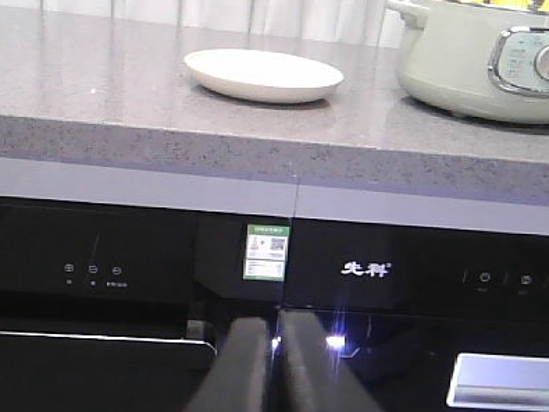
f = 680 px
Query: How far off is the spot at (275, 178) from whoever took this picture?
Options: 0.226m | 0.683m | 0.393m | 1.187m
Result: 0.683m
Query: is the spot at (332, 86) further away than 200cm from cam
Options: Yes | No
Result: No
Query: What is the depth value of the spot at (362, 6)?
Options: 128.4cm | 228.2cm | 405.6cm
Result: 128.4cm
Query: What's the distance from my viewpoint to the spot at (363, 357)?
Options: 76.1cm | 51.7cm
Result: 76.1cm
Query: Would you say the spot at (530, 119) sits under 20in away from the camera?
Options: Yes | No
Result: No
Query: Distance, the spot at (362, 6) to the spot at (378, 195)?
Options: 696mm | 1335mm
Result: 696mm
